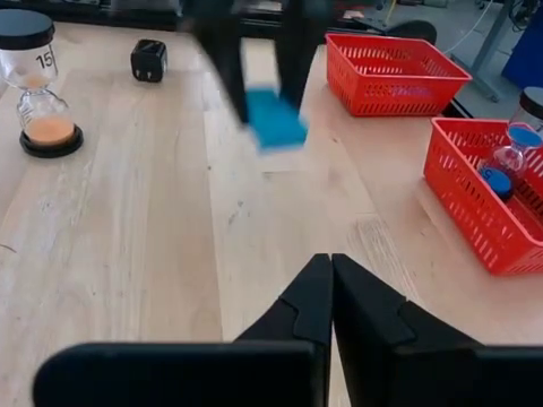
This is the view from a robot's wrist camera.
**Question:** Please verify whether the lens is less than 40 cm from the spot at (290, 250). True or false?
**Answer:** true

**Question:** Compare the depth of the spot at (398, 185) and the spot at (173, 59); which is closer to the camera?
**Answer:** the spot at (398, 185)

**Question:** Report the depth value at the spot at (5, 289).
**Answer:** about 22.5 cm

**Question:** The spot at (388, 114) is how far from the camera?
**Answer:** about 42.8 cm

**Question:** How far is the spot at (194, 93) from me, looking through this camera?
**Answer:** about 41.5 cm

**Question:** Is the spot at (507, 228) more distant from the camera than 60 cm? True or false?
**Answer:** false

